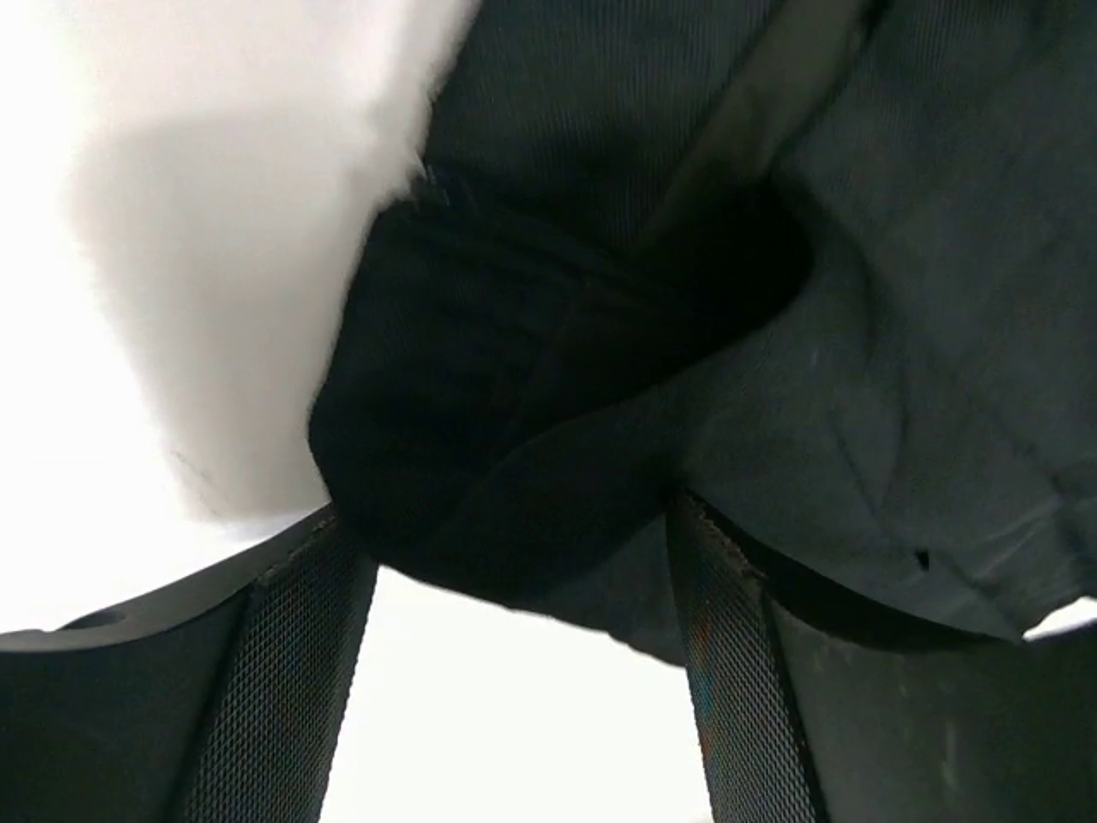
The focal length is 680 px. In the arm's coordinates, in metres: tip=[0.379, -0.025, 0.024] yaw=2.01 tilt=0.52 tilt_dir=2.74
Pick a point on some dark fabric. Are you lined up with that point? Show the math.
Dark fabric: at (897, 432)
Where the gripper would land: (521, 493)
Offset right in the picture: about 0.106 m
Offset up in the picture: about -0.005 m (measured in the arm's xy plane; from this camera angle, the point appears above the landing spot)
Picture right, in the arm's axes = (cos(yaw), sin(yaw)) = (cos(2.01), sin(2.01)) = (-0.425, 0.905)
Picture up, in the arm's axes = (-sin(yaw), cos(yaw)) = (-0.905, -0.425)
Move = offset right * picture right + offset up * picture up = 0.106 * (-0.425, 0.905) + (-0.005) * (-0.905, -0.425) = (-0.041, 0.098) m
Target = tip + move = (0.379, -0.025) + (-0.041, 0.098) = (0.338, 0.073) m
Length of the move = sqrt((-0.041)^2 + 0.098^2) = 0.106 m
Lined up (within 0.02 m)? 0.106 >= 0.02, so no
